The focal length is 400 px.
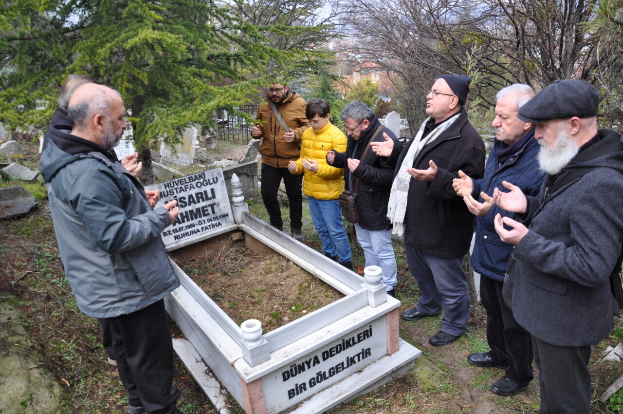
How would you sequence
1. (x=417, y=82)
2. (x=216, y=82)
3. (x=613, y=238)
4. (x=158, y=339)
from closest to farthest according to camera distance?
(x=613, y=238) → (x=158, y=339) → (x=216, y=82) → (x=417, y=82)

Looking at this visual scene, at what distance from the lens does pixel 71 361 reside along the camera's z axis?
119 inches

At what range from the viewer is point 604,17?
275cm

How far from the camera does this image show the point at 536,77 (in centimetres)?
415

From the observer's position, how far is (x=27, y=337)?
3.00 m

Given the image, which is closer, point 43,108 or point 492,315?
point 492,315

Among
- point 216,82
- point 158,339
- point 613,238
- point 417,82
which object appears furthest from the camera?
point 417,82

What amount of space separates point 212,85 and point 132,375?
9.19 feet

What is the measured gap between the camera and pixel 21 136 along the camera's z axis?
1124cm

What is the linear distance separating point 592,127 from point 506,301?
954mm

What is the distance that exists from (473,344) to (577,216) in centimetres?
187

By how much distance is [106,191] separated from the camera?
76.2 inches

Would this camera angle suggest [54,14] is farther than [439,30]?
No

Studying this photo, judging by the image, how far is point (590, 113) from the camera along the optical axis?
1.67 metres

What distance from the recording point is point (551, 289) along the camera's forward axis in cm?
179

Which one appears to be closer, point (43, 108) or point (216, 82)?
point (43, 108)

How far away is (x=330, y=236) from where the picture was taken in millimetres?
4484

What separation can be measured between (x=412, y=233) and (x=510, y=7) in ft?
8.24

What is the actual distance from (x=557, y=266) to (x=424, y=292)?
1.91m

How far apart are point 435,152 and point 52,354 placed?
318cm

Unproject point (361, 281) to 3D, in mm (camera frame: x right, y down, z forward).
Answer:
(373, 553, 2973)

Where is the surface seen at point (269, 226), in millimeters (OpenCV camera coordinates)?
(-446, 209, 4254)

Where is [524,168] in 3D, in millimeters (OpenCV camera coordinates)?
(1204, -219, 2270)
